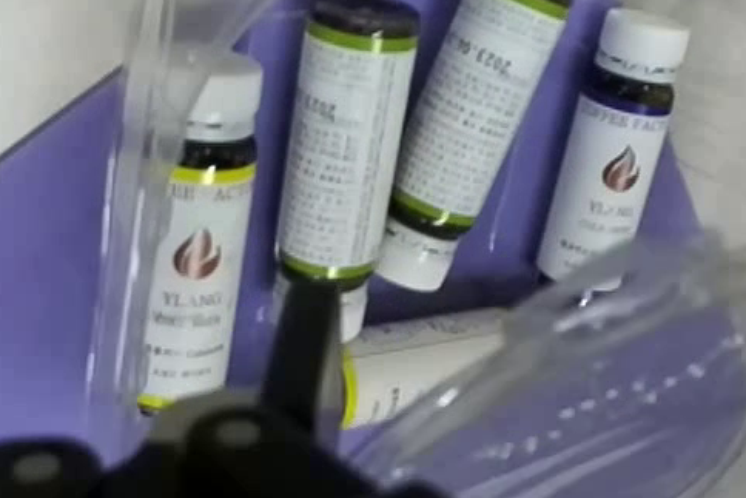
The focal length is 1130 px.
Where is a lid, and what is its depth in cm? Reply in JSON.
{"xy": [641, 39], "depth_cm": 28.9}
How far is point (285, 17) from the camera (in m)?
0.247
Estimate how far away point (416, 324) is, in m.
0.291
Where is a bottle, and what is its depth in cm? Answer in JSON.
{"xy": [512, 13], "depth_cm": 25.5}
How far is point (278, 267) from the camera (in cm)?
26.8
